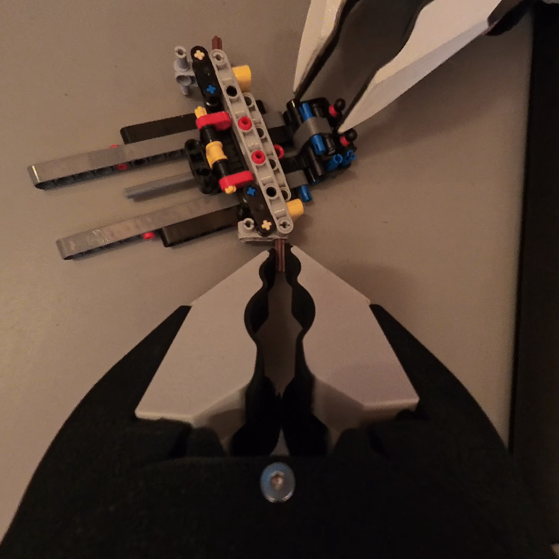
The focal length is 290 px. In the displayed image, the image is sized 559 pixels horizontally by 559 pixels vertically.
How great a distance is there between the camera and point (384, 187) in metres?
0.18

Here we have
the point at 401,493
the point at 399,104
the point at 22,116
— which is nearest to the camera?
the point at 401,493

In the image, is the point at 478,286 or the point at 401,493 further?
the point at 478,286

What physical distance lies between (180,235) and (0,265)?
0.243 feet

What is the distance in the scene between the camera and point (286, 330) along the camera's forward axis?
6.06 inches

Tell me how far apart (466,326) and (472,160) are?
0.11m

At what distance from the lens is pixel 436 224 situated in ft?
0.60

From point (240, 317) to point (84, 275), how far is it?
8.8 centimetres

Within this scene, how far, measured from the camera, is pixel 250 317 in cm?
9.4

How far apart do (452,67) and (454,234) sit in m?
0.12

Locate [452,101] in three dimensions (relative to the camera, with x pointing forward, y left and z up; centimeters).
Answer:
(19.6, -11.7, 12.1)

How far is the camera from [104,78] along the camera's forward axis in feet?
0.47

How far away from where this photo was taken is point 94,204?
137 millimetres

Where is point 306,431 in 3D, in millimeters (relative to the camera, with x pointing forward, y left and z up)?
(150, -14, -77)

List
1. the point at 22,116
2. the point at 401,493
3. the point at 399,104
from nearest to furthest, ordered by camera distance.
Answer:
1. the point at 401,493
2. the point at 22,116
3. the point at 399,104

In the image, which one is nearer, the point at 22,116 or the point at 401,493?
the point at 401,493

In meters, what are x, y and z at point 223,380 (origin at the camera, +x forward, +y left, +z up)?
(0.071, 0.013, -0.025)

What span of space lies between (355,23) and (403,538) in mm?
244

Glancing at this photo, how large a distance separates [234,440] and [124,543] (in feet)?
0.34

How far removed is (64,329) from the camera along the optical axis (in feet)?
0.42

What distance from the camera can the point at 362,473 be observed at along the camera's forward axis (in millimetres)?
51

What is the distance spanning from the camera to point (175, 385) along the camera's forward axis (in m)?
0.07
